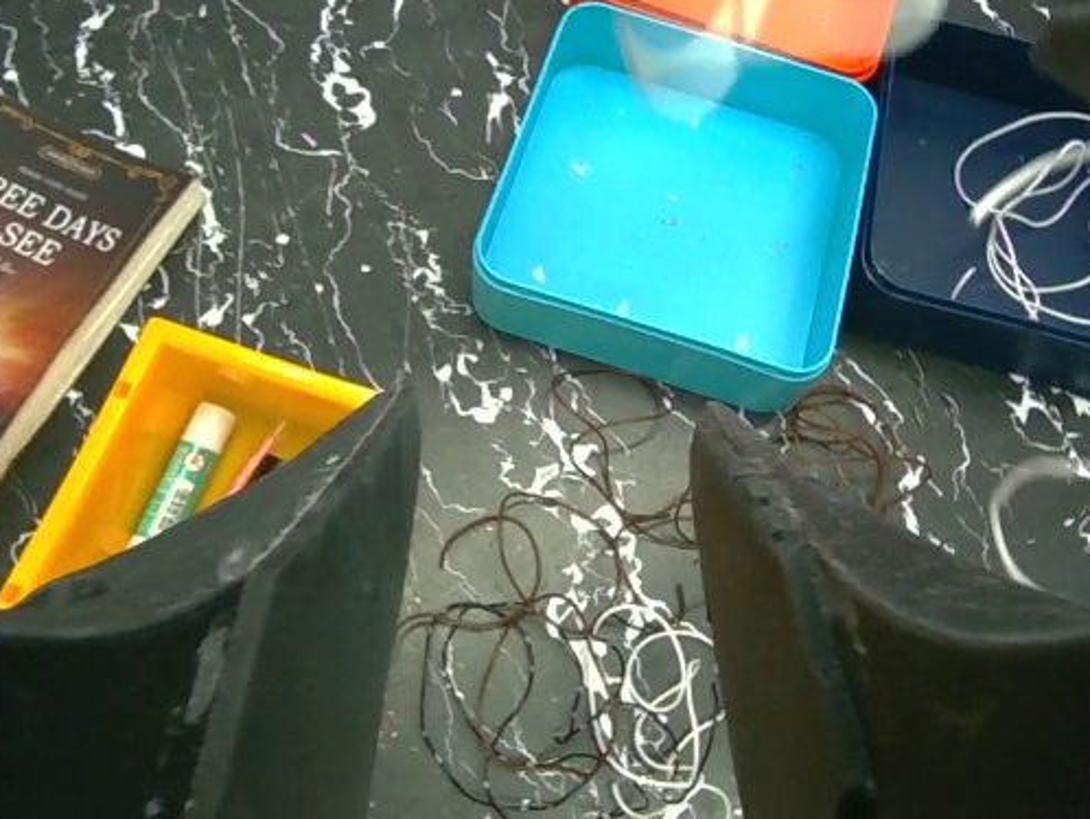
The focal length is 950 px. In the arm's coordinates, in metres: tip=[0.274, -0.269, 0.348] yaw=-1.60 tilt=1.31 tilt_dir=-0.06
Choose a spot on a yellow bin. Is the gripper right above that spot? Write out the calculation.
Yellow bin: at (189, 368)
Going straight down, the gripper lands at: (477, 630)
Error right in the image: about -0.134 m
Error up in the image: about 0.104 m
Image right, in the arm's axes = (cos(yaw), sin(yaw)) = (cos(-1.60), sin(-1.60)) = (-0.029, -1.000)
Image up, in the arm's axes = (-sin(yaw), cos(yaw)) = (1.000, -0.029)
Move = error right * image right + error up * image up = -0.134 * (-0.029, -1.000) + 0.104 * (1.000, -0.029) = (0.108, 0.131) m
New position = tip + move = (0.274, -0.269) + (0.108, 0.131) = (0.382, -0.138) m
Length of the move = sqrt(0.108^2 + 0.131^2) = 0.170 m
Lined up (within 0.02 m)? 0.170 >= 0.02, so no
